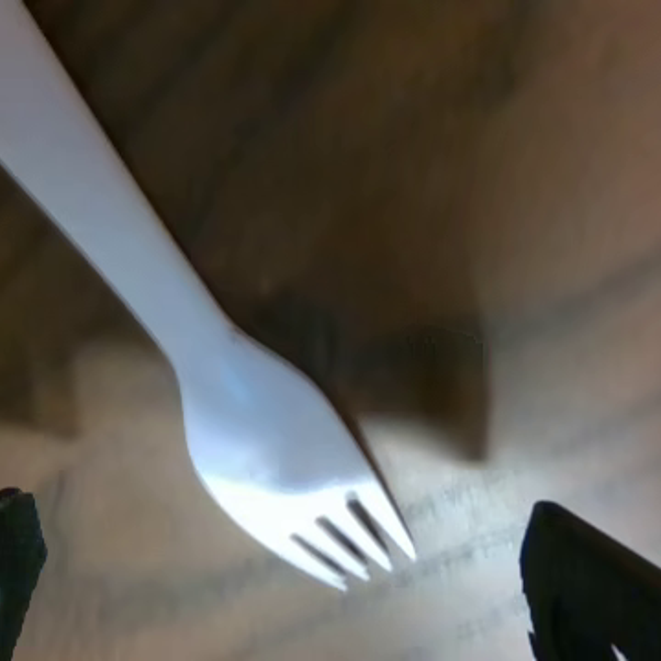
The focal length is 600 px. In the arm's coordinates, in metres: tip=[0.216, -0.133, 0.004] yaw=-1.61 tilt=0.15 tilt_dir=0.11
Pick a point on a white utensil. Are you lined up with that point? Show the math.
White utensil: pixel (285, 470)
Spot straight below the gripper: (275, 493)
Error right in the picture ≈ 0.002 m
Error up in the picture ≈ 0.004 m
Picture right, in the arm's axes = (cos(yaw), sin(yaw)) = (cos(-1.61), sin(-1.61)) = (-0.039, -0.999)
Picture up, in the arm's axes = (-sin(yaw), cos(yaw)) = (0.999, -0.039)
Move = error right · picture right + error up · picture up = 0.002 · (-0.039, -0.999) + 0.004 · (0.999, -0.039) = (0.004, -0.002) m
New position = tip + move = (0.216, -0.133) + (0.004, -0.002) = (0.220, -0.135) m
Length of the move = √(0.004² + (-0.002)²) = 0.004 m
Lined up (within 0.02 m)? 0.004 < 0.02, so yes
